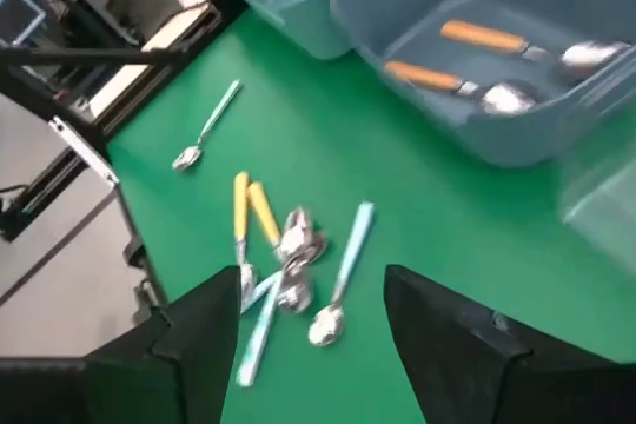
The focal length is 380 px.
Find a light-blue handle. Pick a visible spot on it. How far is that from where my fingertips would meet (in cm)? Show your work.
Where the fingertips would meet: pixel (311, 279), depth ≈ 10.9 cm
Light-blue handle: pixel (363, 218), depth ≈ 41.0 cm
Ahead = object depth − fingertip depth = 41.0 − 10.9 = 30.1 cm
Right of the fingertips ≈ 8.5 cm
Down from the fingertips ≈ -1.4 cm
Distance = √(ahead² + right² + down²) = √(30.1² + 8.5² + (-1.4)²) = 31.3 cm
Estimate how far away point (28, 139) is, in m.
2.816
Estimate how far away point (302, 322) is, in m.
0.405
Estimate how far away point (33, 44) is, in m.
2.332
